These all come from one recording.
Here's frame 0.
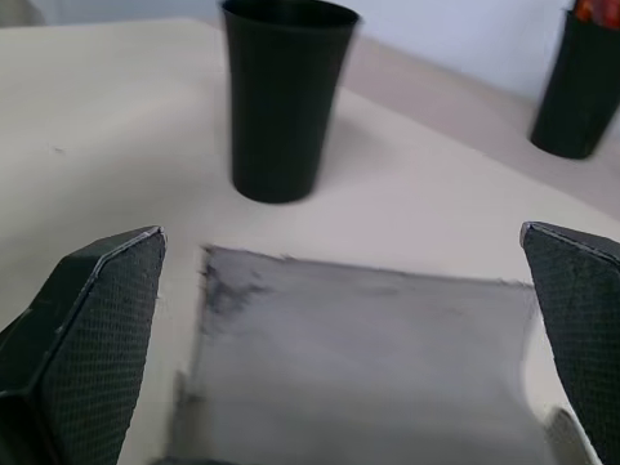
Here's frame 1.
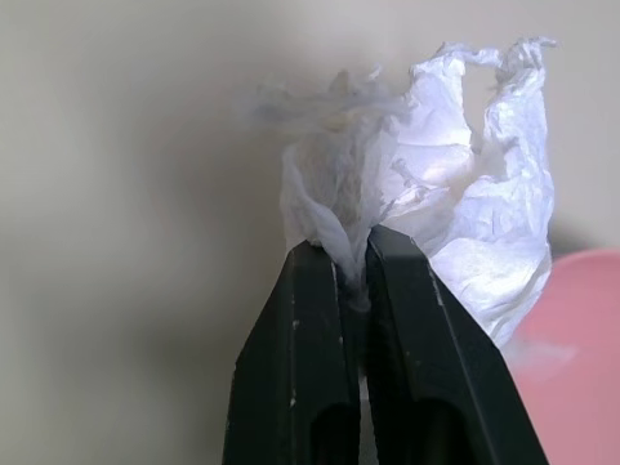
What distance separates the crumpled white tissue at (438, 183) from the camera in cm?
10.8 cm

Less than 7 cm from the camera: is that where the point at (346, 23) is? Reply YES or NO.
NO

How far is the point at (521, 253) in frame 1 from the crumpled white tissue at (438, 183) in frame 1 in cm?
2.6 cm

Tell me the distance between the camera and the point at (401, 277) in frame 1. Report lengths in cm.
7.5 cm

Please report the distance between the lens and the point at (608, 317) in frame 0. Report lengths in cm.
7.5 cm

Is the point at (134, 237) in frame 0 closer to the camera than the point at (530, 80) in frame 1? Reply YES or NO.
YES

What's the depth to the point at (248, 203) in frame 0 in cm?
33.0 cm

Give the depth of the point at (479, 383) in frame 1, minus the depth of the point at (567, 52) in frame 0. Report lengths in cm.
-37.8 cm

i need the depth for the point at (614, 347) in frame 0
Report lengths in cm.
7.4 cm

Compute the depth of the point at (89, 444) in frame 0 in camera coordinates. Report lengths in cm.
6.7 cm

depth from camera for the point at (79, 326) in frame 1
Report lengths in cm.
10.8 cm

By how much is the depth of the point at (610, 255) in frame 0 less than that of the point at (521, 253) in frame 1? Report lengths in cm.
3.9 cm

